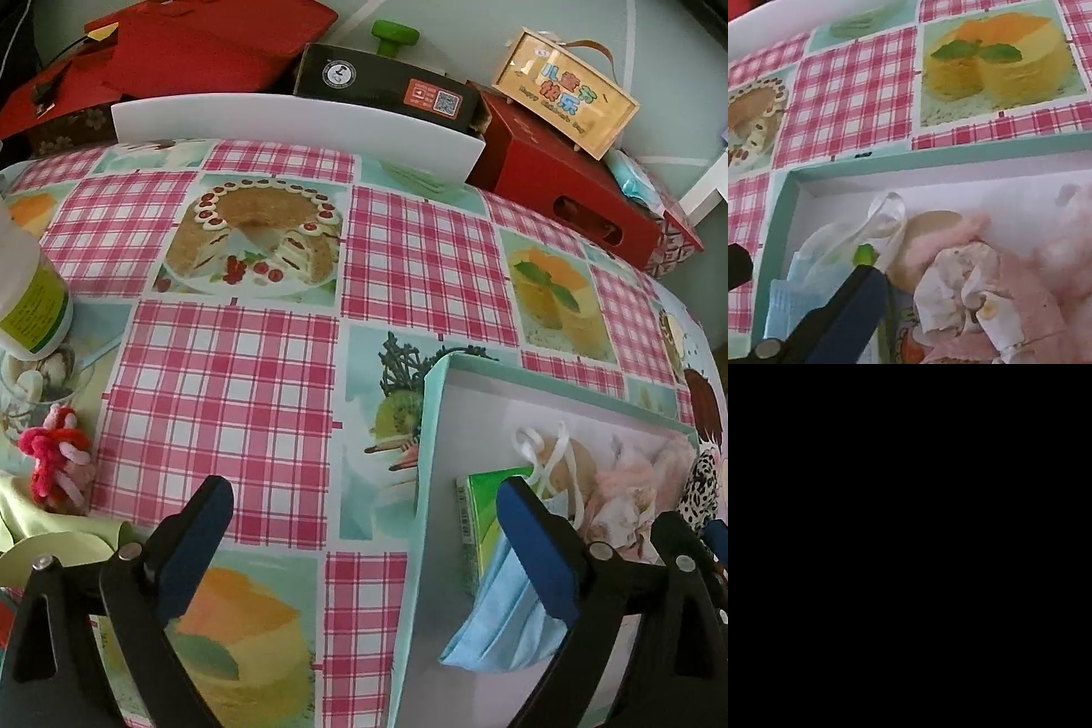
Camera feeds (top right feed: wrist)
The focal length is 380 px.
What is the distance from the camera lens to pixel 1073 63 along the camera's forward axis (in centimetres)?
23.3

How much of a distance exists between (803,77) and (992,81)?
182 millimetres

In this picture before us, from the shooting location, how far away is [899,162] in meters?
0.214

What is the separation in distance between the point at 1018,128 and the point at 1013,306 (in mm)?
130

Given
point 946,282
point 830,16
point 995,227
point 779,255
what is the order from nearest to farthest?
1. point 946,282
2. point 995,227
3. point 779,255
4. point 830,16

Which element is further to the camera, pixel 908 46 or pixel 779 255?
pixel 908 46

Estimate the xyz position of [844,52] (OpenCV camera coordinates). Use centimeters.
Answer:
(-6.5, -11.3, 32.9)

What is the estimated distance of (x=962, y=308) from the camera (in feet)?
0.443

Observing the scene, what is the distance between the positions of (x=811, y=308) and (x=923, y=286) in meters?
0.053

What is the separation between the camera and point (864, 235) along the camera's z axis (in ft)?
0.618

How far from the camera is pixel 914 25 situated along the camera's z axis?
314mm

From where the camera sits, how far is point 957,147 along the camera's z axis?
19.7 cm

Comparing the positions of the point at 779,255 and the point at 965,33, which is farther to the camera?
the point at 965,33

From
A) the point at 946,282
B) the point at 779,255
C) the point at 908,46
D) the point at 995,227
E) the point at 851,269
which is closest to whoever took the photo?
the point at 946,282

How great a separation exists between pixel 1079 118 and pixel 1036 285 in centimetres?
12.5

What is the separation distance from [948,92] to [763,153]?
0.164 metres

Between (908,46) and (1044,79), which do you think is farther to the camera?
(908,46)

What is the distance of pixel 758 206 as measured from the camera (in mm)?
277

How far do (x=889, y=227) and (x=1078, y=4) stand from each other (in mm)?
231

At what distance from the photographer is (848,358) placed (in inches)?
3.60

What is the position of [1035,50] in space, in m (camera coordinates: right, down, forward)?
(0.087, -0.097, 0.251)

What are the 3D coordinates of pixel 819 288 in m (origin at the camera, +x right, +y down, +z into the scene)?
(-0.044, 0.048, 0.165)

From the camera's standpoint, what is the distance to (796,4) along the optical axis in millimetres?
399
